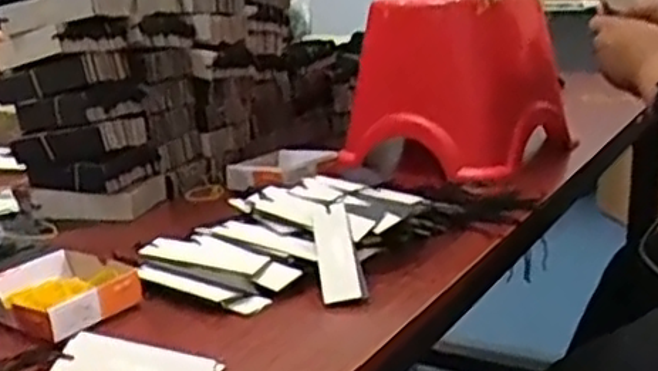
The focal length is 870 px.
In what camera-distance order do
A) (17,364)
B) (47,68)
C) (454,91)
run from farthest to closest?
1. (454,91)
2. (47,68)
3. (17,364)

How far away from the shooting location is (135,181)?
1.06 meters

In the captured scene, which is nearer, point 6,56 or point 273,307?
point 273,307

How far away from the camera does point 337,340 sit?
68.8 centimetres

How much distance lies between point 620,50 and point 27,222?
75.5 cm

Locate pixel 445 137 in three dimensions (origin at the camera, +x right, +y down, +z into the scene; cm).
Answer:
(14.9, -6.2, 113.1)

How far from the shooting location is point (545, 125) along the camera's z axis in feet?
4.35

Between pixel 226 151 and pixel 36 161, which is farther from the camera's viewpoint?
pixel 226 151

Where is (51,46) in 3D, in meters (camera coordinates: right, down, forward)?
(-0.317, -0.160, 0.987)

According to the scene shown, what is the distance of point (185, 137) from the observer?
115.7 cm

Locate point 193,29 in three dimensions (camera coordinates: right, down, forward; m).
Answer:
(-0.178, -0.206, 1.150)

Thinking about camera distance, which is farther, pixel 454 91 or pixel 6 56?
pixel 454 91

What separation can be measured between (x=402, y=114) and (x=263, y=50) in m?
0.24

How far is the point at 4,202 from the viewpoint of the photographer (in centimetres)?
114.4

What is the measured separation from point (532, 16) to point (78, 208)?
650mm

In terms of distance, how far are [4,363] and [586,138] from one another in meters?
1.56

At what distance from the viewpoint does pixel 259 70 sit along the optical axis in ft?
4.21

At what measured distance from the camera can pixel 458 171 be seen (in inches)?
45.38

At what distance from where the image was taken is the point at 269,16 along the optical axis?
1280 millimetres

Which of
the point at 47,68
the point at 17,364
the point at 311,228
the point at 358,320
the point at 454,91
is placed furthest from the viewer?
the point at 454,91

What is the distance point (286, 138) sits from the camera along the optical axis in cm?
135.2

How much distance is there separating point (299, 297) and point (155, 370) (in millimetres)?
187

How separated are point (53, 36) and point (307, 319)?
1.583 feet
